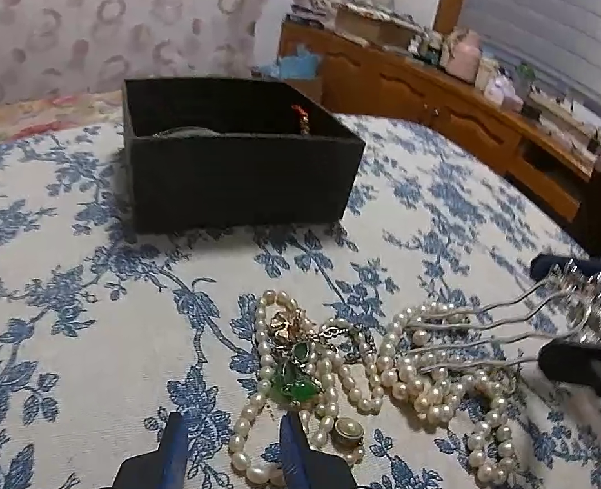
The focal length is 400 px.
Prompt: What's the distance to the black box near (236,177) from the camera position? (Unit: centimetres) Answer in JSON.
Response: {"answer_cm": 20.3}

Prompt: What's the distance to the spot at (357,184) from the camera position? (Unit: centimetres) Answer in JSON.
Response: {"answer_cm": 30.9}

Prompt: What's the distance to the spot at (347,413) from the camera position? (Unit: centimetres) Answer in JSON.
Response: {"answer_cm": 14.5}

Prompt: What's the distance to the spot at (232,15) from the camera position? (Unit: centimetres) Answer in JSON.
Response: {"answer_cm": 189.4}

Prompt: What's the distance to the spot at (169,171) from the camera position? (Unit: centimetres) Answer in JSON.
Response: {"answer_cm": 18.6}

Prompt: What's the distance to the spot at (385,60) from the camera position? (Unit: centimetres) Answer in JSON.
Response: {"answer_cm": 161.5}

